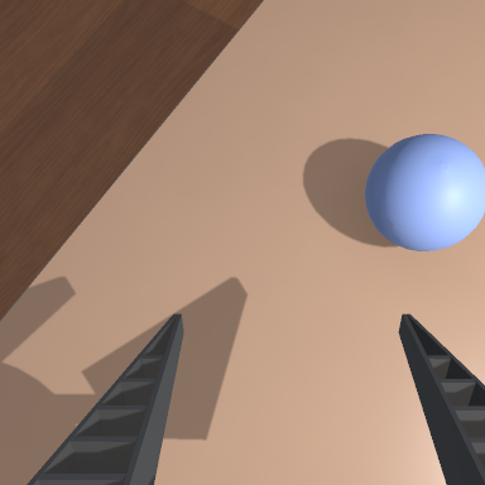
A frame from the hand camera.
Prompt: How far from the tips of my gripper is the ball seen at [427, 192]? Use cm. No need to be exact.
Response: Approximately 10 cm.

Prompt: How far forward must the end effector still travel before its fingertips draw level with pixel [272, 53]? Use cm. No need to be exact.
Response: Approximately 22 cm.

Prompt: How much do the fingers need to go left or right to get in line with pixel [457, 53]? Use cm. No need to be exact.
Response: Right 13 cm.

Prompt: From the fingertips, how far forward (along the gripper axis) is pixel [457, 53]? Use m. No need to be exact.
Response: Approximately 0.21 m.

